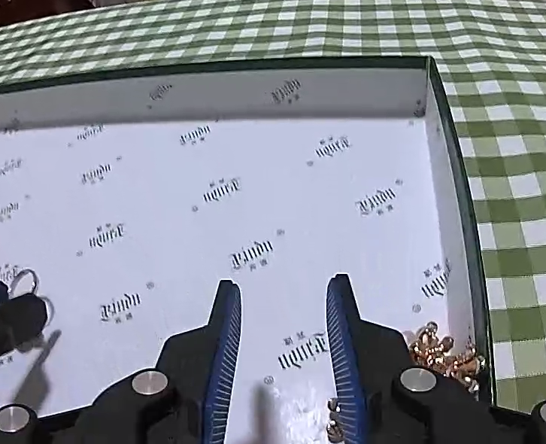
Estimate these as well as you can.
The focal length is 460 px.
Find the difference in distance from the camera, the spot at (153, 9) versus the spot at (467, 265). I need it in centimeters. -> Close to 29.9 centimeters.
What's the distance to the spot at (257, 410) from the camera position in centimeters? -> Roughly 14.8 centimeters from the viewpoint.
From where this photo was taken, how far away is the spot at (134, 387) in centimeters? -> 8.0 centimeters.
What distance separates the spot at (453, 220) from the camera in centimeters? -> I'd say 16.4 centimeters.
